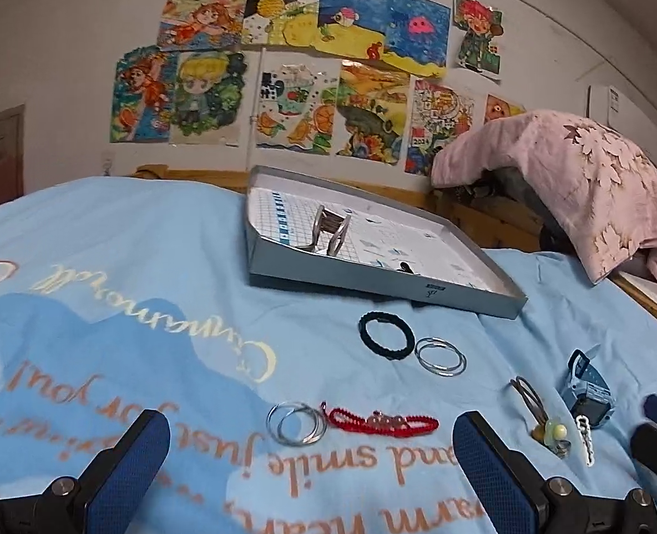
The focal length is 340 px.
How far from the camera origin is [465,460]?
90mm

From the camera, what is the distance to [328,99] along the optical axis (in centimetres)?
111.3

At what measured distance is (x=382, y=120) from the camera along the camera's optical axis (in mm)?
1162

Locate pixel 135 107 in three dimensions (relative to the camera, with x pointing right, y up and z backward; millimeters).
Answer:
(-684, 612, -1011)

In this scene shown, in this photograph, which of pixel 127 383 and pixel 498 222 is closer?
pixel 127 383

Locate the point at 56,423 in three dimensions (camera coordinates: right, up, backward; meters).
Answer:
(-0.123, -0.066, -0.105)

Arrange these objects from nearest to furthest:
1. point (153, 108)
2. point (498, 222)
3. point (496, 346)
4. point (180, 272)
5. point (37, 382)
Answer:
point (37, 382) → point (180, 272) → point (496, 346) → point (498, 222) → point (153, 108)

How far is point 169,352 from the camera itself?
0.629ft

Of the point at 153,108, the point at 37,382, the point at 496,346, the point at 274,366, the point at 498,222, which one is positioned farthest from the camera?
the point at 153,108

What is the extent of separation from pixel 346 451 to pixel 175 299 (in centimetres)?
16.4

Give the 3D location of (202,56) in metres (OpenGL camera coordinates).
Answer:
(-0.425, 0.769, -0.990)

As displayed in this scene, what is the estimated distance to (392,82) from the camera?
1.116 m

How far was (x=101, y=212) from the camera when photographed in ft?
0.996

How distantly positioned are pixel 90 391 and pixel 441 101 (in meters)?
1.359

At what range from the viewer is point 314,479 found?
0.149 metres

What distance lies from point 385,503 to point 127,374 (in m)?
0.154

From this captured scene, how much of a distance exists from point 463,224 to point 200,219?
0.999 meters

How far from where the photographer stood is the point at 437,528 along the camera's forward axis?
0.399 feet

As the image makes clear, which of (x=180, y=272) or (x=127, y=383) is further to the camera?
(x=180, y=272)

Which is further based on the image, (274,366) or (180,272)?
(180,272)

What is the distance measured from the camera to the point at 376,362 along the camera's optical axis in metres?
0.258

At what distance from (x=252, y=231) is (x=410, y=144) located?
1.075 m

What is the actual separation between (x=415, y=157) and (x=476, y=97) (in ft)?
1.272
